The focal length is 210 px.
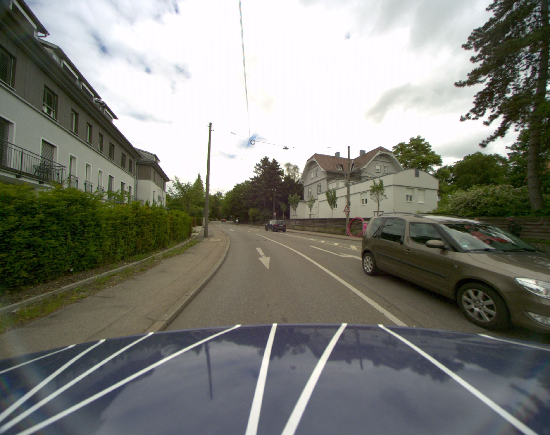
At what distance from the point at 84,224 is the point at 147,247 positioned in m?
2.84

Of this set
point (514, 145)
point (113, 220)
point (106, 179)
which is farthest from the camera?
point (514, 145)

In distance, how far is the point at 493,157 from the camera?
52.4 metres

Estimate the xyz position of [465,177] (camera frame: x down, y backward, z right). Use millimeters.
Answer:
(-10353, -53844, 49706)

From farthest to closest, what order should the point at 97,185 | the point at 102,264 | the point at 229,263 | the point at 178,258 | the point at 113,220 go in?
the point at 97,185 > the point at 178,258 > the point at 229,263 > the point at 113,220 > the point at 102,264

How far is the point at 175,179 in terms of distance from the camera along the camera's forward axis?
15904mm

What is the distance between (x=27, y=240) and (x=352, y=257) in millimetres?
9410

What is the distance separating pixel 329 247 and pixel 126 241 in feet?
31.6

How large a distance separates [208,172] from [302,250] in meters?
10.3

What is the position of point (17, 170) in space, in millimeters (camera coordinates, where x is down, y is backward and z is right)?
(-2137, -9562, -11905)

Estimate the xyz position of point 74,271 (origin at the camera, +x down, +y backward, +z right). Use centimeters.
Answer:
(125, -478, -466)

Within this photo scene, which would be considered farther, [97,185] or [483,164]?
[483,164]

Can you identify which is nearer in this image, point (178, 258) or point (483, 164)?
point (178, 258)

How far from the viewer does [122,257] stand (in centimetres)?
641

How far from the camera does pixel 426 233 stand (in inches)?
154

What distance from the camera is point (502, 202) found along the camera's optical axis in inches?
444

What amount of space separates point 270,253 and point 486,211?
12.1m

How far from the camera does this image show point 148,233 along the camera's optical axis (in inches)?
309

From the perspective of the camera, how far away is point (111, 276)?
5366mm

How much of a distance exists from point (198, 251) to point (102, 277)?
4.76 meters

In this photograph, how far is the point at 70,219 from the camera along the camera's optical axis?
15.7 feet

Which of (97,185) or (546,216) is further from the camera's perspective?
(97,185)

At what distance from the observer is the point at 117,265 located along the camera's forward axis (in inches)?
242
